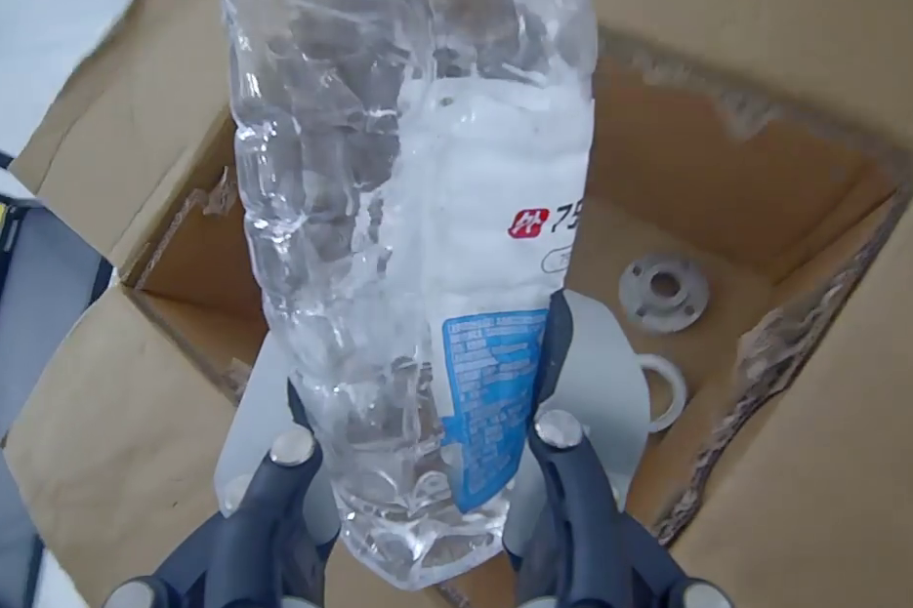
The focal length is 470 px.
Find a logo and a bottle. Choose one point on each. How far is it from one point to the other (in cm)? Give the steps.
Logo: at (526, 225), depth ≈ 8.4 cm
Bottle: at (413, 39), depth ≈ 6.9 cm
Offset across the image ≈ 3.2 cm
Depth offset = 8.4 - 6.9 = 1.5 cm
Total distance = sqrt(offset across the image^2 + depth offset^2) = sqrt(3.2^2 + 1.5^2) = 3.5 cm
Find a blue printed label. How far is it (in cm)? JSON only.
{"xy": [491, 350], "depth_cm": 9.2}
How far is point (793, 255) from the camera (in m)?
0.250
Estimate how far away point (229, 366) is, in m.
0.254
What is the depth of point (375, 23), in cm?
6.7
